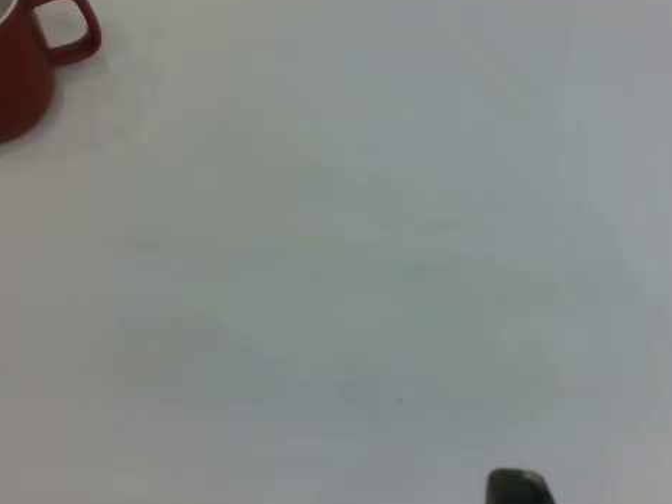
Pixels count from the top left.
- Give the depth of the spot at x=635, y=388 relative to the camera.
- Relative to the camera, the spot at x=635, y=388 sits at a depth of 50.1 cm.
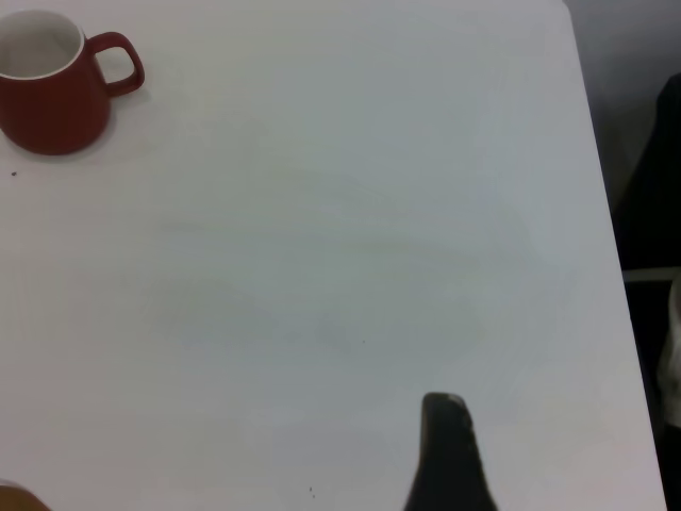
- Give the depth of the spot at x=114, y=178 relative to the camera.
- Relative to the camera, the spot at x=114, y=178 sits at a depth of 54.8 cm.
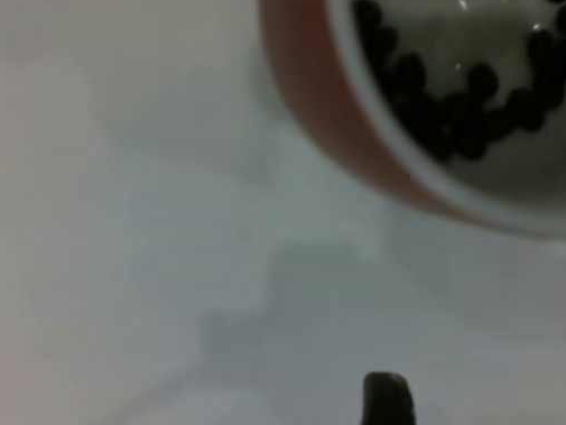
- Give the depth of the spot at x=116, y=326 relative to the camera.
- Relative to the camera, the spot at x=116, y=326 sits at a depth of 19.2 cm.
